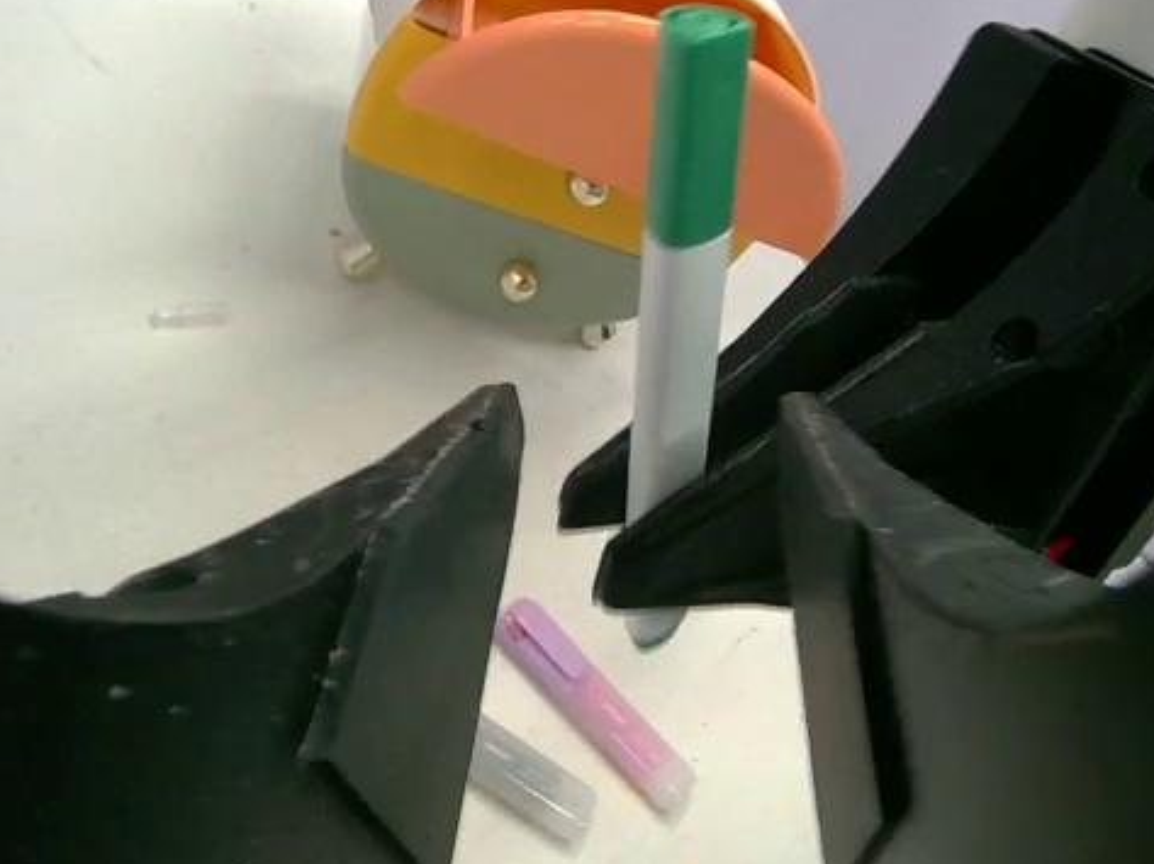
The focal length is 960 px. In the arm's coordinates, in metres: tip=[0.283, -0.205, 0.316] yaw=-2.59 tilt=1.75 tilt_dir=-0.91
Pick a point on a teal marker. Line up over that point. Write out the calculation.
Teal marker: at (707, 40)
Going straight down, the gripper lands at: (646, 410)
Gap right in the picture ≈ -0.023 m, after correcting for the viewing angle (in raw pixels, the point is right of the landing spot)
Gap up in the picture ≈ 0.007 m
Picture right, in the arm's axes = (cos(yaw), sin(yaw)) = (cos(-2.59), sin(-2.59)) = (-0.852, -0.524)
Picture up, in the arm's axes = (-sin(yaw), cos(yaw)) = (0.524, -0.852)
Move = gap right × picture right + gap up × picture up = -0.023 × (-0.852, -0.524) + 0.007 × (0.524, -0.852) = (0.023, 0.006) m
Target = tip + move = (0.283, -0.205) + (0.023, 0.006) = (0.306, -0.199) m
Distance to move = √(0.023² + 0.006²) = 0.024 m
Lined up before moving (within 0.02 m)? 0.024 ≥ 0.02, so no
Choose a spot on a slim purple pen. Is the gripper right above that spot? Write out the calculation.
Slim purple pen: at (529, 636)
Going straight down, the gripper lands at: (646, 410)
Gap right in the picture ≈ 0.095 m, after correcting for the viewing angle (in raw pixels, the point is left of the landing spot)
Gap up in the picture ≈ 0.141 m, after correcting for the viewing angle (in raw pixels, the point is below the landing spot)
Picture right, in the arm's axes = (cos(yaw), sin(yaw)) = (cos(-2.59), sin(-2.59)) = (-0.852, -0.524)
Picture up, in the arm's axes = (-sin(yaw), cos(yaw)) = (0.524, -0.852)
Move = gap right × picture right + gap up × picture up = 0.095 × (-0.852, -0.524) + 0.141 × (0.524, -0.852) = (-0.007, -0.170) m
Target = tip + move = (0.283, -0.205) + (-0.007, -0.170) = (0.276, -0.375) m
Distance to move = √((-0.007)² + (-0.170)²) = 0.170 m
Lined up (within 0.02 m)? 0.170 ≥ 0.02, so no
